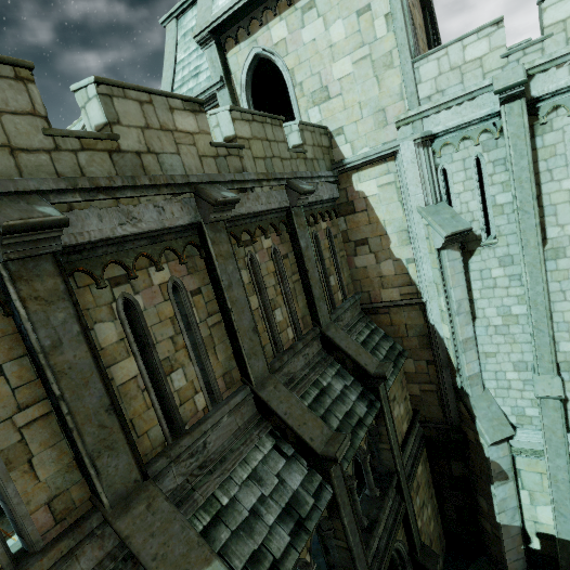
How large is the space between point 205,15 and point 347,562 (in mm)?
16410

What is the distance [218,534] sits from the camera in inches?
208

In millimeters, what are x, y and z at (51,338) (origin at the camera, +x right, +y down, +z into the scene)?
(-2822, 658, 4206)

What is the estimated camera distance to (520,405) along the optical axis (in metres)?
10.5

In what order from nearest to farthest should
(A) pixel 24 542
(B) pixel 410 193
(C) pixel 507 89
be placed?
(A) pixel 24 542 → (C) pixel 507 89 → (B) pixel 410 193

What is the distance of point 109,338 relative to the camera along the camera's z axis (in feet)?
16.6

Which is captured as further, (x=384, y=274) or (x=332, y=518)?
(x=384, y=274)

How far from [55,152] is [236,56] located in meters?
10.3

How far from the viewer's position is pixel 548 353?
9.62 meters

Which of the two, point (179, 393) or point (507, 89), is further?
point (507, 89)

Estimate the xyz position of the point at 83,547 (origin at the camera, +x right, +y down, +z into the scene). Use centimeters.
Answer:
(-257, 337, 432)

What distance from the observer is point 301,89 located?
11.7 meters

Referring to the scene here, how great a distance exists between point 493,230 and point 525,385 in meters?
4.84

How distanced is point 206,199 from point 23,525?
5.14 m

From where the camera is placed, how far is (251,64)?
12499 millimetres

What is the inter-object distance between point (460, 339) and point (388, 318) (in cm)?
246

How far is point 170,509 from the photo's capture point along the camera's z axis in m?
4.73

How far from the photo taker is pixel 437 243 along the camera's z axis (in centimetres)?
1005

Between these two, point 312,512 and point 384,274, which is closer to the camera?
point 312,512

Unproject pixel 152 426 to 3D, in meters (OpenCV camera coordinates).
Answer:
(-2.08, 2.23, 5.37)

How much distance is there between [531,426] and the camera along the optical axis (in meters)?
10.5

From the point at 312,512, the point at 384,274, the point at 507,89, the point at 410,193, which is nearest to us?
the point at 312,512

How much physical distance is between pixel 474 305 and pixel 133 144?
10.2m
